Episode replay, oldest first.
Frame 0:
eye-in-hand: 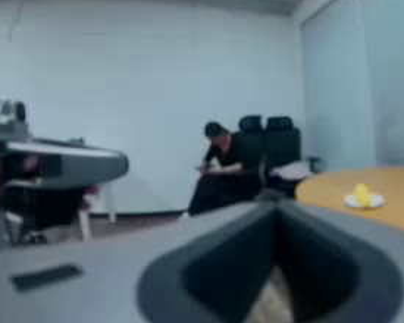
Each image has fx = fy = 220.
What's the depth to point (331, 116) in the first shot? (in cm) ~200 centimetres
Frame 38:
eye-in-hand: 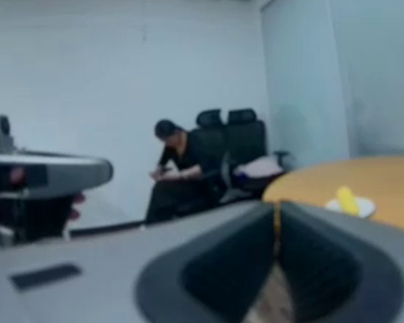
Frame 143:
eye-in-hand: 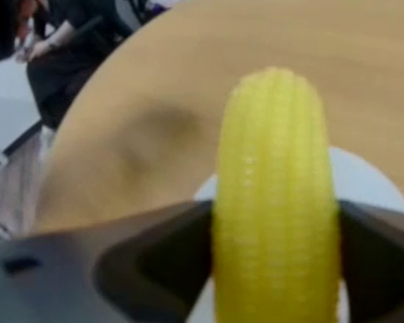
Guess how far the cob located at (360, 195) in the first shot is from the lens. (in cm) ~74 centimetres
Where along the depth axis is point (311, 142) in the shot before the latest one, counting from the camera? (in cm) ~187 centimetres
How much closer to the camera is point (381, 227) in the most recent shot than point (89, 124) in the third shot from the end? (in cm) 262 centimetres
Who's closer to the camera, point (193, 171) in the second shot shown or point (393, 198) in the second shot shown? point (393, 198) in the second shot shown
